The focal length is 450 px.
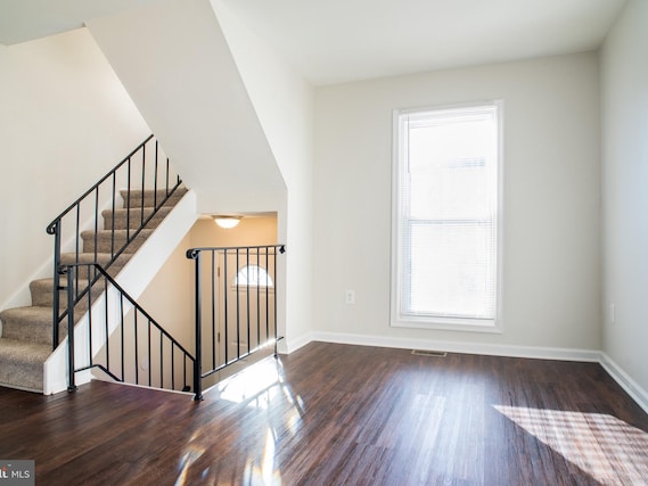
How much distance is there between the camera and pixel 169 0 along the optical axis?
2738 millimetres

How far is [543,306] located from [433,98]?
6.56 ft

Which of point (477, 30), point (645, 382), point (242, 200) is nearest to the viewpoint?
point (645, 382)

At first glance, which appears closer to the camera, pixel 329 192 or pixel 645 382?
pixel 645 382

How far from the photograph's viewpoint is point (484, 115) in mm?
3845

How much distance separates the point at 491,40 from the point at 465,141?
84 cm

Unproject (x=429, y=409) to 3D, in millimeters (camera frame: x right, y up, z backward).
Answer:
(601, -943, -2535)

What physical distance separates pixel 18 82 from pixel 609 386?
4718mm

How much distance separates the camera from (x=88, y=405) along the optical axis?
249 cm

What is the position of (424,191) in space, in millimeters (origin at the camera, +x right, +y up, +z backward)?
(899, 460, -4008)

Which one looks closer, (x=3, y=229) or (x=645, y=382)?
(x=645, y=382)

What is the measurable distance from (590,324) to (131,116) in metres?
4.58

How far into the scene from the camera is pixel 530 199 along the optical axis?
12.1 feet

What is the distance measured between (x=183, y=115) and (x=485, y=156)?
8.21 feet

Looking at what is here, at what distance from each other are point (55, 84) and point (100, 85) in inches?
19.9

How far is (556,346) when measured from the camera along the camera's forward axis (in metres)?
3.61

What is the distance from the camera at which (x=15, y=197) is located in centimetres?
334

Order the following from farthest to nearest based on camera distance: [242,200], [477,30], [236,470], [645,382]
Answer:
[242,200], [477,30], [645,382], [236,470]

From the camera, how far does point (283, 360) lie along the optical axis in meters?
3.53

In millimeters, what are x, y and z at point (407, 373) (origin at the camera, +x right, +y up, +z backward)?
(596, -940, -3205)

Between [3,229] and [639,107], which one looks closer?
[639,107]

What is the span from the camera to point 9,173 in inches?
129

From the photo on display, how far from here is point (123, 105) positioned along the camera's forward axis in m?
4.39
